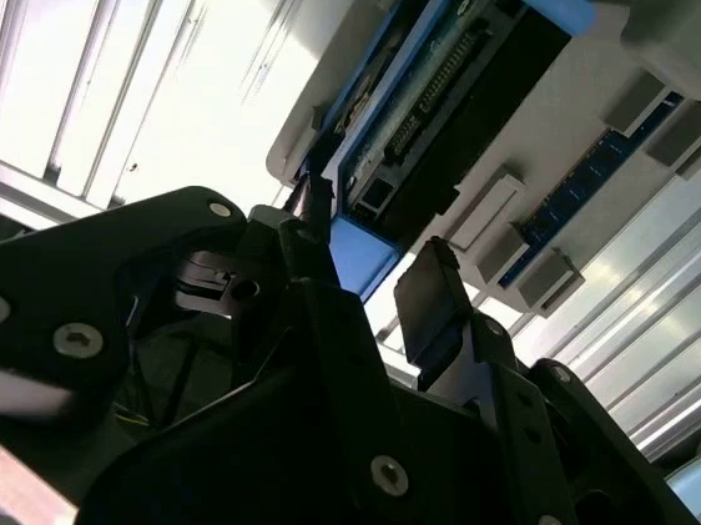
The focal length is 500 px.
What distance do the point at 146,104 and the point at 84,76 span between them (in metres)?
0.035

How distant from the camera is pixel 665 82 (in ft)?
0.462

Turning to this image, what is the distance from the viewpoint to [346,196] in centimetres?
14.5

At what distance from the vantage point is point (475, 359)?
0.348 feet

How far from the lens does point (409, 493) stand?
62mm

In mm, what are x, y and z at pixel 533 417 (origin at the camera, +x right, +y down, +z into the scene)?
(33, 28, 89)

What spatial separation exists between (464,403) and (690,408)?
0.412 meters

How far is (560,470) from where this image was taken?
3.14 inches

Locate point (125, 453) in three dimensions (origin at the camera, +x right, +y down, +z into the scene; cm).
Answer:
(-2.8, 2.4, 6.0)

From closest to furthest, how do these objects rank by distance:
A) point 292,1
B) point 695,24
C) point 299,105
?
point 695,24, point 292,1, point 299,105

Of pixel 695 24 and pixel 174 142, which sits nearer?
pixel 695 24

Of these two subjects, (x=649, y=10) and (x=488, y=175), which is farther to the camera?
(x=488, y=175)

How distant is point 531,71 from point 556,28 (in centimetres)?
1.0

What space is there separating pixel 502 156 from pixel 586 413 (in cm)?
20.6

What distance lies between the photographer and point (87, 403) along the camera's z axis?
0.197 ft

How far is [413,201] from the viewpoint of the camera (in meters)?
0.138

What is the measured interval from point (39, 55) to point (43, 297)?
25.7cm

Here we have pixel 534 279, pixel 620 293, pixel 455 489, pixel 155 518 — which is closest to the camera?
pixel 155 518

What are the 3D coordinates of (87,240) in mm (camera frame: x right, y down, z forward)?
(-43, -4, 80)

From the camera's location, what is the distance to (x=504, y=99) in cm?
12.4

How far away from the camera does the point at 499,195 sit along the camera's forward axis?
0.948 ft

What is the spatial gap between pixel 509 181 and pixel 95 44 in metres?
0.238

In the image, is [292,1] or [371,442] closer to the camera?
[371,442]
